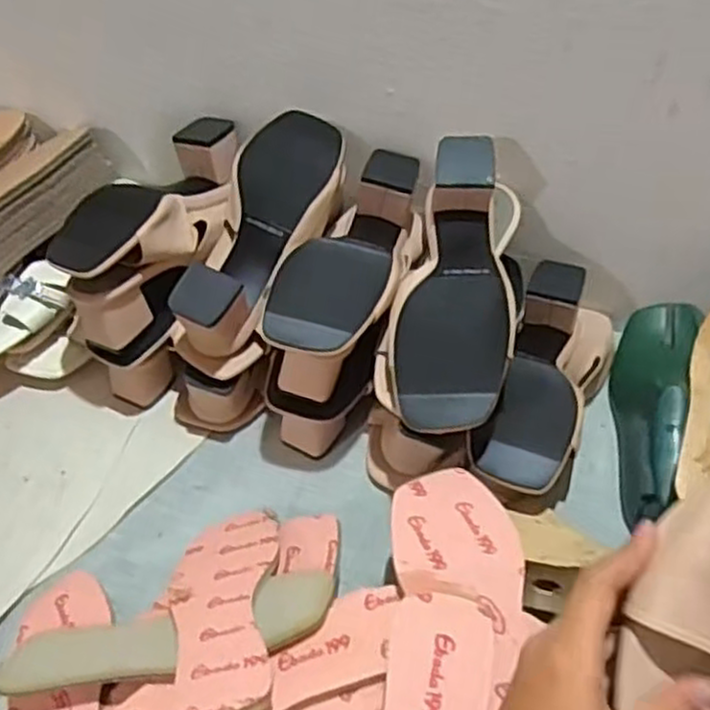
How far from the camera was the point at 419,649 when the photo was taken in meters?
0.442

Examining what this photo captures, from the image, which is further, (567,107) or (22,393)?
(22,393)

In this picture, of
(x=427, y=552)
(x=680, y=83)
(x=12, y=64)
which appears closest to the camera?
(x=427, y=552)

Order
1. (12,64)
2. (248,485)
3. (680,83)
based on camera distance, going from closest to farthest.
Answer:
(680,83)
(248,485)
(12,64)

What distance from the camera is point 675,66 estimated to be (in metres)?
0.574

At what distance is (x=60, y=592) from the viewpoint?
1.952ft

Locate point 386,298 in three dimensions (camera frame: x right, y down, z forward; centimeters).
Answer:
(2.5, -4.5, 61.2)

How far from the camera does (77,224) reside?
655 mm

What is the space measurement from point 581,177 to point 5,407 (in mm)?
573

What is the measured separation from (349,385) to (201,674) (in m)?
0.266

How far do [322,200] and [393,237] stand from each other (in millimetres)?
90

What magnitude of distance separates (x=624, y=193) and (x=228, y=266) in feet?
1.132

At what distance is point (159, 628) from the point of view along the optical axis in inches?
21.25

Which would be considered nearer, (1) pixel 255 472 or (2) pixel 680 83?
(2) pixel 680 83

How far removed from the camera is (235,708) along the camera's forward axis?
411mm

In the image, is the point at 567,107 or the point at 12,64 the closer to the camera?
the point at 567,107

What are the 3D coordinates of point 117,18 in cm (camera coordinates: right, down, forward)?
(-24.4, -34.5, 77.1)

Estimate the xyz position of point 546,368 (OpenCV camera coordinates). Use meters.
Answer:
(0.164, 0.012, 0.662)

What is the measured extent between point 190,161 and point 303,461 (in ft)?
1.031

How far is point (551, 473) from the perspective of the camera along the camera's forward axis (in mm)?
594

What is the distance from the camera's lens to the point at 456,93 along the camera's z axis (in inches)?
25.51

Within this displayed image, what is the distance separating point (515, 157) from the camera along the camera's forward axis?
66.9cm

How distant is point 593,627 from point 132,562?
1.363 ft
